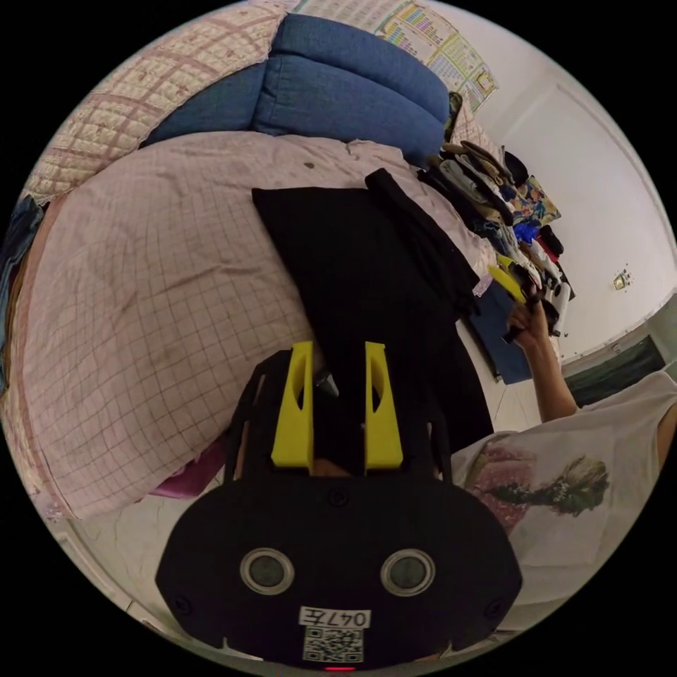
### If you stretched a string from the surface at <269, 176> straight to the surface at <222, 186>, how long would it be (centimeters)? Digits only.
15.4

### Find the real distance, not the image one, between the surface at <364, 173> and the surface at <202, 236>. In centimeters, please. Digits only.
78.1

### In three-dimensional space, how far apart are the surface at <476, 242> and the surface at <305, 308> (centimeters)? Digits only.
126.7

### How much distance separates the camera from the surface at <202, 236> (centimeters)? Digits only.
28.9

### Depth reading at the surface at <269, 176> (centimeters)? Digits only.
43.3

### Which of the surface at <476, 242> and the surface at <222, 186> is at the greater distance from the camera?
surface at <476, 242>

